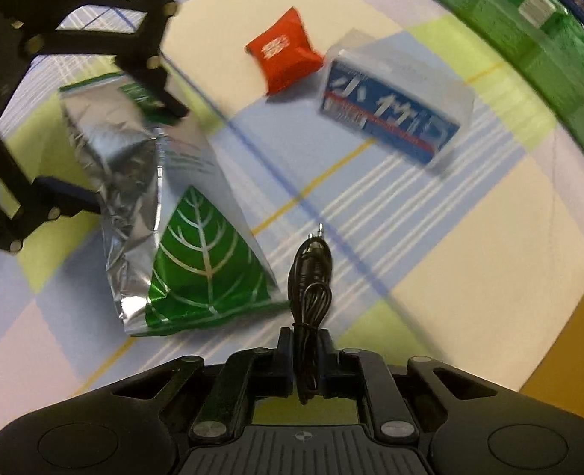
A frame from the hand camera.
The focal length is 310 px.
Depth estimate for the spot at pixel (272, 357), please. Measure in cm.
About 9.1 cm
Which is the more faraway one, the spot at pixel (521, 420) or the spot at pixel (441, 171)?
The spot at pixel (441, 171)
is the spot at pixel (387, 183) closer than 26 cm to the camera
(yes/no)
Yes
Give me the range from the camera to the spot at pixel (308, 233). Measure in cm.
About 15.2 cm
i need the depth for the spot at pixel (512, 252)
Measure in cm.
About 15.5 cm
how far the spot at pixel (136, 352) from the spot at pixel (272, 357)
Measure in cm.
About 9.2 cm
Kindly provide the distance between the spot at pixel (387, 183) and the spot at pixel (441, 171). Measure in cm.
About 3.6 cm
The spot at pixel (512, 252) to the spot at pixel (521, 420), how far? Measure in cm.
About 13.9 cm
